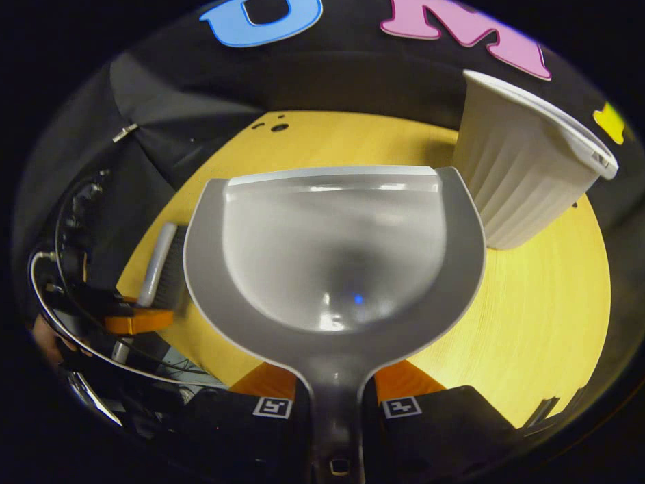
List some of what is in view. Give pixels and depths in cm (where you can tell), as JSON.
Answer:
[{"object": "white ribbed garbage bin", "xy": [523, 167]}, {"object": "broom", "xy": [164, 266]}, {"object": "grey dustpan", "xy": [332, 249], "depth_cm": 14.8}]

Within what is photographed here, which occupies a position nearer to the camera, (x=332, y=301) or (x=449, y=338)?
(x=332, y=301)

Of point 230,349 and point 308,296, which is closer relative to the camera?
point 308,296

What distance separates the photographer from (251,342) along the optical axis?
0.334 ft

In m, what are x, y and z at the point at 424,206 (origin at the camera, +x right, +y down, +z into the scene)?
(0.074, -0.030, 0.145)

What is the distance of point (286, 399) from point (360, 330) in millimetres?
73

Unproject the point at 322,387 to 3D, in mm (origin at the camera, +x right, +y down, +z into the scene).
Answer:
(-1, 76, 80)

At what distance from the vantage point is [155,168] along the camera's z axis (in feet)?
1.668

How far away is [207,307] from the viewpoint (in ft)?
0.359

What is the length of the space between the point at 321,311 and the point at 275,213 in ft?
0.281

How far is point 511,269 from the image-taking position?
0.238 metres

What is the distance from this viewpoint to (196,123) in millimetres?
512

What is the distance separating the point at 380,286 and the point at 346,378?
70 millimetres

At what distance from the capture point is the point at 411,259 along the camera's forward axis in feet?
0.450

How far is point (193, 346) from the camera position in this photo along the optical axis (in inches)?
10.25

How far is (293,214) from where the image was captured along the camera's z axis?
0.157m

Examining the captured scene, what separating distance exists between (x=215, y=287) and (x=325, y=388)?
0.316 ft

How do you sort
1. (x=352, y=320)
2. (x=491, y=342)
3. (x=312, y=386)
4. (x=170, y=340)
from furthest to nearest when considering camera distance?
(x=170, y=340), (x=491, y=342), (x=352, y=320), (x=312, y=386)
